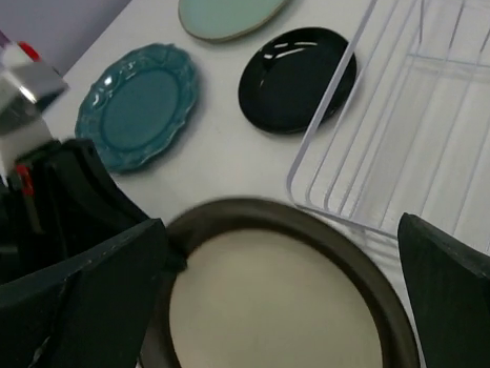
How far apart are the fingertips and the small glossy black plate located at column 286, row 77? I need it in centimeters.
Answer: Roughly 39.0 centimeters.
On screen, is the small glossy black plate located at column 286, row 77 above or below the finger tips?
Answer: Above.
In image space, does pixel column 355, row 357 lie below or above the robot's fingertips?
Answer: Below.
